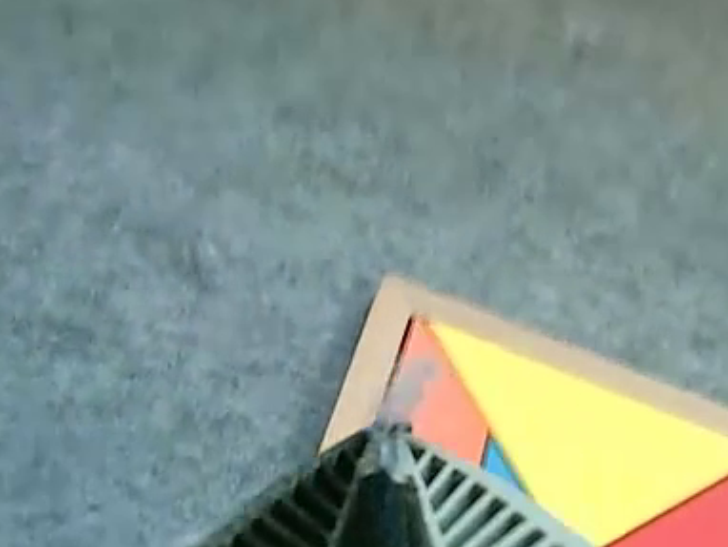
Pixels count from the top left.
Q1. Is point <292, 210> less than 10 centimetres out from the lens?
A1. nope

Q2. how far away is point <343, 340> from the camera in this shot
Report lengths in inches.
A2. 8.6 inches

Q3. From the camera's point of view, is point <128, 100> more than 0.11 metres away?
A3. yep

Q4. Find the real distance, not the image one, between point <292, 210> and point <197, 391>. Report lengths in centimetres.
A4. 6.1 centimetres

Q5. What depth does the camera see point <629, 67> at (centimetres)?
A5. 31.3 centimetres

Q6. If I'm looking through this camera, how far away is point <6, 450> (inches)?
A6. 7.3 inches

